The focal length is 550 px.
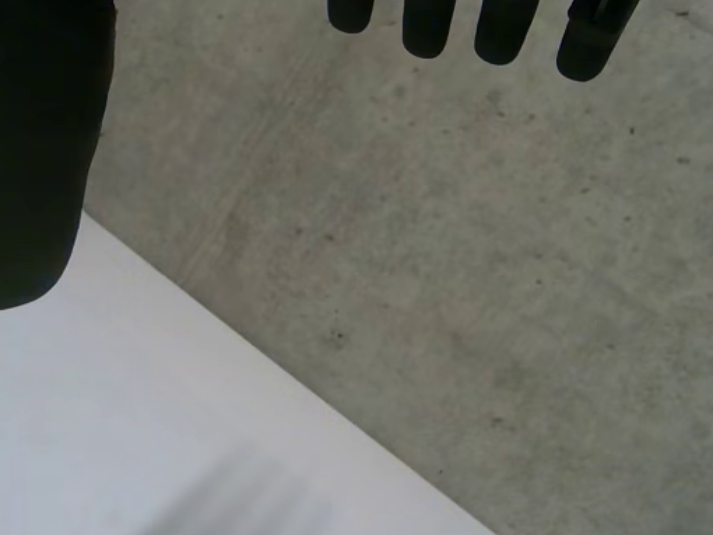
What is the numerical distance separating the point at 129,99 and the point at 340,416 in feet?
1.618

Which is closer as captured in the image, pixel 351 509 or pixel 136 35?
pixel 351 509

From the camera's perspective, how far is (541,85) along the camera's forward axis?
1.950 feet

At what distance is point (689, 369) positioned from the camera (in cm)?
58.6

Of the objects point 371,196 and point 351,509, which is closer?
point 351,509

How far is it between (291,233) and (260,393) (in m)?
0.194

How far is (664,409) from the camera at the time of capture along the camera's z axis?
0.595 metres

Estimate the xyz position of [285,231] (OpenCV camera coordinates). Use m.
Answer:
(-0.087, -0.045, 0.673)

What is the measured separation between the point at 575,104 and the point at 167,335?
499 millimetres

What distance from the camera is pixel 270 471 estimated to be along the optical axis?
0.486 m

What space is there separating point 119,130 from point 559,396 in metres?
0.637

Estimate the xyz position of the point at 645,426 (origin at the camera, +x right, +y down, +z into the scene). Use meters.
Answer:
(0.304, 0.168, 0.600)

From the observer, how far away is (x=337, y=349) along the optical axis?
671 mm

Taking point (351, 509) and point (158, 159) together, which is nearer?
point (351, 509)

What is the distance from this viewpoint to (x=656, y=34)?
56.6 cm

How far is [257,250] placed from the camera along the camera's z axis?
2.243 ft

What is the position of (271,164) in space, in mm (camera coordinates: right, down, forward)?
(-104, -128, 671)

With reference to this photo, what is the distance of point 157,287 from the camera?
67.1 centimetres

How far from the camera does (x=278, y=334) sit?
2.253 ft

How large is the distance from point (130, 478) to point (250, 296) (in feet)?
1.089

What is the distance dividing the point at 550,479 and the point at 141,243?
574mm
